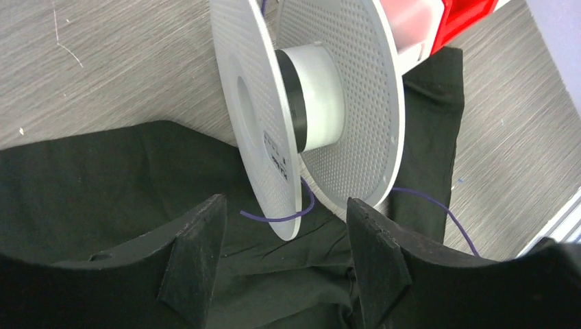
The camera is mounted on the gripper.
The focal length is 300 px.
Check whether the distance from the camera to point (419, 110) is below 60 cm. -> Yes
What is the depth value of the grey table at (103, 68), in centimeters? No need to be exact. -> 29 cm
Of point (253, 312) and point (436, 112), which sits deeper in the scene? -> Point (436, 112)
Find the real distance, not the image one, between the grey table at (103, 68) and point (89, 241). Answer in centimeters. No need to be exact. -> 17 cm
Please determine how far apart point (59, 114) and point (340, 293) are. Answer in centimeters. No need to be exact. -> 33 cm
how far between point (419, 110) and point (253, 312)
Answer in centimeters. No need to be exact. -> 31 cm
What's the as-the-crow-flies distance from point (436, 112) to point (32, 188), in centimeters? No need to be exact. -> 45 cm
